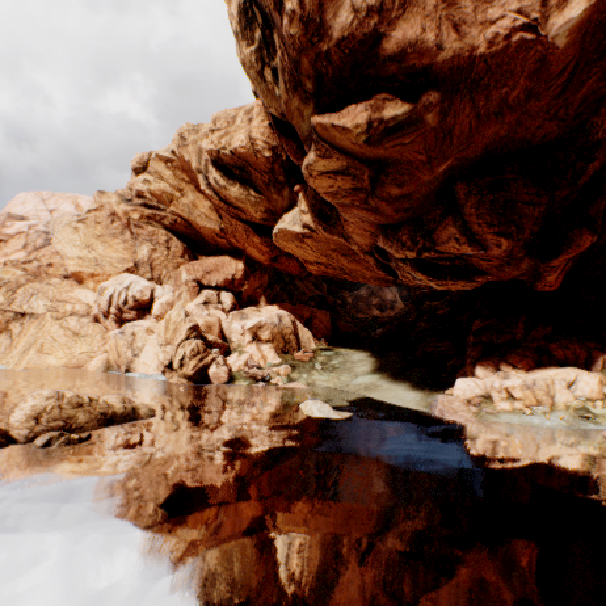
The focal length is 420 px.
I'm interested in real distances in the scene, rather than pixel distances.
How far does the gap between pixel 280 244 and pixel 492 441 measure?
3229cm

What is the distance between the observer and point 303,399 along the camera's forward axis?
3742 centimetres

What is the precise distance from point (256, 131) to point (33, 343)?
140 ft

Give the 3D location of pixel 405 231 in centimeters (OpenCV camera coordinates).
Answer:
(800, -551, 3401)

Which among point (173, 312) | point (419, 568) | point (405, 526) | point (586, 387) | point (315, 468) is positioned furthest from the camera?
point (173, 312)

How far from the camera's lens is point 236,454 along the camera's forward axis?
21.3 metres

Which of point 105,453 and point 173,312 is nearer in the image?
point 105,453

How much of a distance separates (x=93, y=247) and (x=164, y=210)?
628 inches

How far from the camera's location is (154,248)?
64373mm

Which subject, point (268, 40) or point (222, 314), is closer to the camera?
point (268, 40)

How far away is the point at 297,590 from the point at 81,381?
42.4m

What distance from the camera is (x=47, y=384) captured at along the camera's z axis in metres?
41.8

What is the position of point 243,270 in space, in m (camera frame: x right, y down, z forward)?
(-8.81, -4.47, 60.86)

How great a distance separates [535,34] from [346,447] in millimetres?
22802

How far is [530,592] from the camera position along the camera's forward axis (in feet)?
35.6

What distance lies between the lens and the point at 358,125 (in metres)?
24.7

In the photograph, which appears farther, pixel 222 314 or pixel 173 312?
pixel 222 314

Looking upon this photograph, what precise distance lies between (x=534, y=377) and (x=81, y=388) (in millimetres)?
40320

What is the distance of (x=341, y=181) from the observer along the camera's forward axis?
3076cm

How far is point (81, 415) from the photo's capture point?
24.8m

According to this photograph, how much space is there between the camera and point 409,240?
33.9 meters

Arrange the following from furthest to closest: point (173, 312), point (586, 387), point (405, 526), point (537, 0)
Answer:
1. point (173, 312)
2. point (586, 387)
3. point (537, 0)
4. point (405, 526)

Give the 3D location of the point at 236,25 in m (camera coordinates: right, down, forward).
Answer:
(-4.41, -17.92, 28.47)
